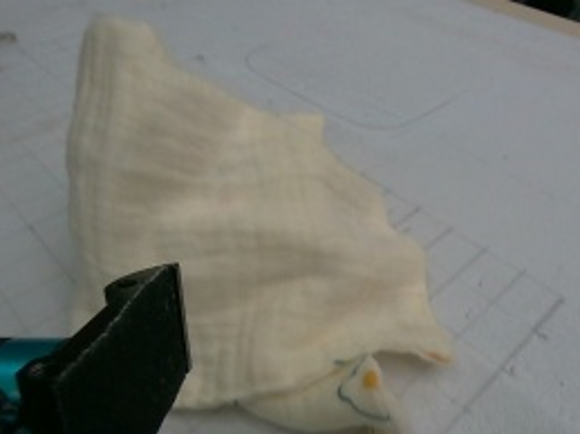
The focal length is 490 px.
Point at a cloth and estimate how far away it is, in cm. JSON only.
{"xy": [213, 189], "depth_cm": 16.7}
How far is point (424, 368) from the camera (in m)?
0.178
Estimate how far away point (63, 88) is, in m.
0.316
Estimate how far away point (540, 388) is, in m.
0.172
